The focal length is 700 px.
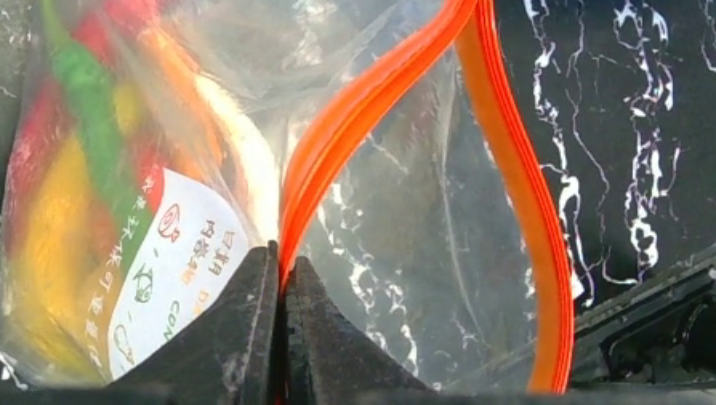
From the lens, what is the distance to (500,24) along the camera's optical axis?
486 mm

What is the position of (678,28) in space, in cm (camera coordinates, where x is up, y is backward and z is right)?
(13.8, -56.3, 25.0)

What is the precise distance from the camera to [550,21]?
50.5 cm

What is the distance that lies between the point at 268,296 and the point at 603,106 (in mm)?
479

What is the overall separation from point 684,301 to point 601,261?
95mm

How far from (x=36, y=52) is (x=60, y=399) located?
364mm

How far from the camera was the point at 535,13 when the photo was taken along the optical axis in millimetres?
498

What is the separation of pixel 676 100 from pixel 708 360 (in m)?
0.206

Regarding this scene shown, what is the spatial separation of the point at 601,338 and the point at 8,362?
0.432 metres

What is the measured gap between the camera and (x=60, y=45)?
13.48 inches

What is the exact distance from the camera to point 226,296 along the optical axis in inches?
4.24

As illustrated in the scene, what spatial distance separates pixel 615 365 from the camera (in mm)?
575

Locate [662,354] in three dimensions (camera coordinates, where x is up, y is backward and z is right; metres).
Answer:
(-0.122, -0.587, 0.243)

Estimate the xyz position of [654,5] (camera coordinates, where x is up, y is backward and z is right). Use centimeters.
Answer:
(15.2, -54.8, 22.6)

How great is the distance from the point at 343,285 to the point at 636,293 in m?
0.264

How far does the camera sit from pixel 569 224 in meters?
0.537

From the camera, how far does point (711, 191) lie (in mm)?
605

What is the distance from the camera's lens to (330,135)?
5.63 inches
